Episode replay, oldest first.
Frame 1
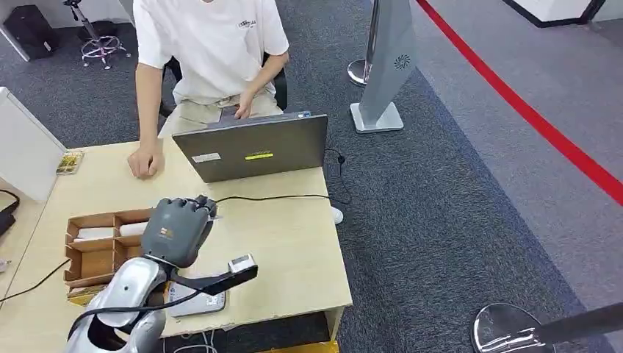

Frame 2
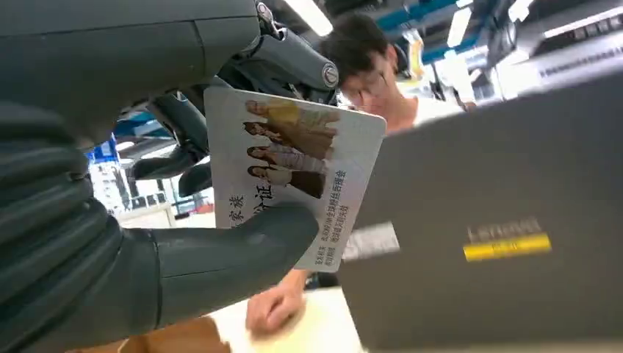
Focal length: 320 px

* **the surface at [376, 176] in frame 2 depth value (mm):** 321
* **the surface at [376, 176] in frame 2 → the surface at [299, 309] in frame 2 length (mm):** 330
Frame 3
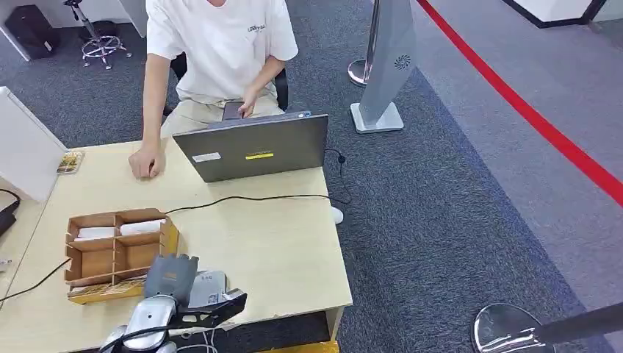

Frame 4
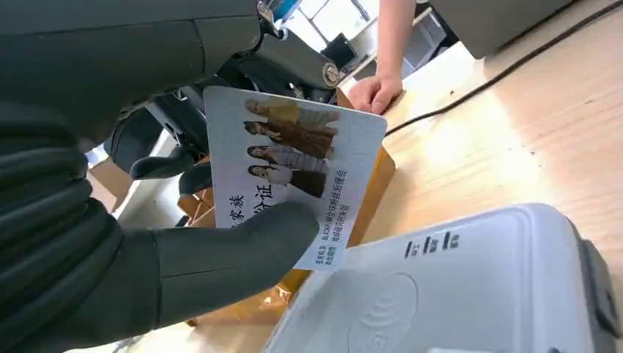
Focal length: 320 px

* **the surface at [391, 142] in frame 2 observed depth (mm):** 306
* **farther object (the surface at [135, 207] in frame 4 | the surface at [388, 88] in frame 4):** surface at [135, 207] in frame 4
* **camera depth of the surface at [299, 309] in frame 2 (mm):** 545
